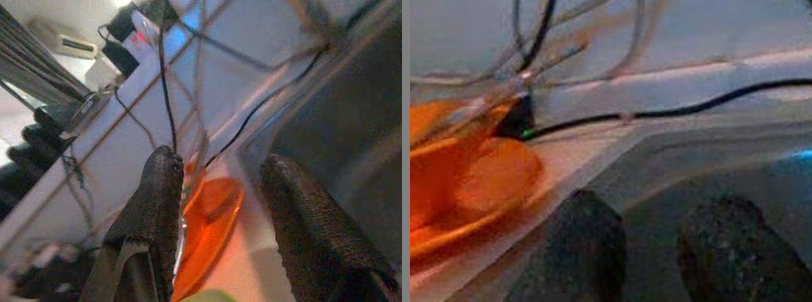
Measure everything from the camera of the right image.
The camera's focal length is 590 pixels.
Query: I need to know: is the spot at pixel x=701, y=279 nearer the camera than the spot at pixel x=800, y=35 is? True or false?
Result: True
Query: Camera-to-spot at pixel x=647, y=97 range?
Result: ~485 mm
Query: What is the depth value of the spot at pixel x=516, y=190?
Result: ~355 mm
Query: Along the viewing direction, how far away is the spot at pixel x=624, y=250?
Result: ~95 mm
